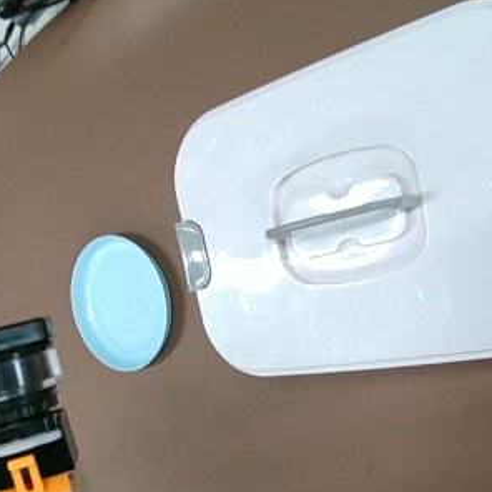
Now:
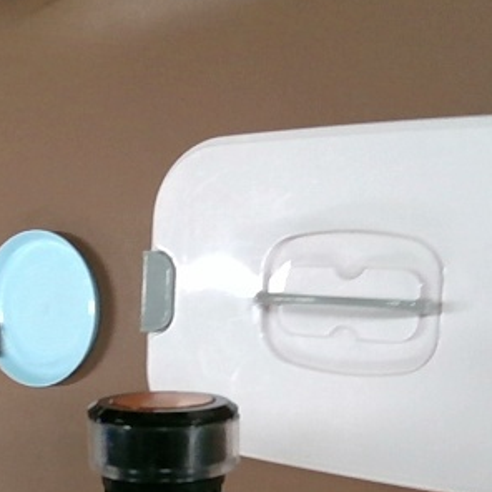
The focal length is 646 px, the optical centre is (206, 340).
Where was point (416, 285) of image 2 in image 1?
[396, 185]
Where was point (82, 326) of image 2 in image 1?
[158, 308]
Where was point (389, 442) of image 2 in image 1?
[410, 328]
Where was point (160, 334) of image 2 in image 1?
[205, 290]
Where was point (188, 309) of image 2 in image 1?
[221, 263]
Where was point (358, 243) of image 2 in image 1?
[340, 164]
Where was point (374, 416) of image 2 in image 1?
[392, 308]
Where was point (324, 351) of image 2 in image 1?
[337, 265]
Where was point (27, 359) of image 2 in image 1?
[122, 350]
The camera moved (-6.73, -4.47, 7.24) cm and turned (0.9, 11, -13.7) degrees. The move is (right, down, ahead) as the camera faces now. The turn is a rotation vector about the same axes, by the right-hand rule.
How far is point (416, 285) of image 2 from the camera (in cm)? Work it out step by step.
Match in image 1: (396, 185)
Lens distortion: small
Without the rotation = (396, 185) rotated by (-0.9, -11, 13.7) degrees = (296, 235)
Disparity in x = 296 - 416 = -120 px
Pixels from centre = 296 - 206 = 90 px
Depth = (focal length × move right - pixels from centre × move ahead) / disparity = (646 × (-6.73) - 90 × 7.24) / (-120) = (-4347.58 - 651.6) / (-120) = -4999.18 / (-120) = 41.7 cm
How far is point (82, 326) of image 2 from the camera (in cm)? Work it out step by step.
Match in image 1: (158, 308)
Lens distortion: small
Without the rotation = (158, 308) rotated by (-0.9, -11, 13.7) degrees = (39, 291)
Disparity in x = 39 - 82 = -43 px
Pixels from centre = 39 - 206 = -167 px
Depth = (focal length × move right - pixels from centre × move ahead) / disparity = (646 × (-6.73) - (-167) × 7.24) / (-43) = (-4347.58 - (-1209.08)) / (-43) = -3138.5 / (-43) = 73.0 cm
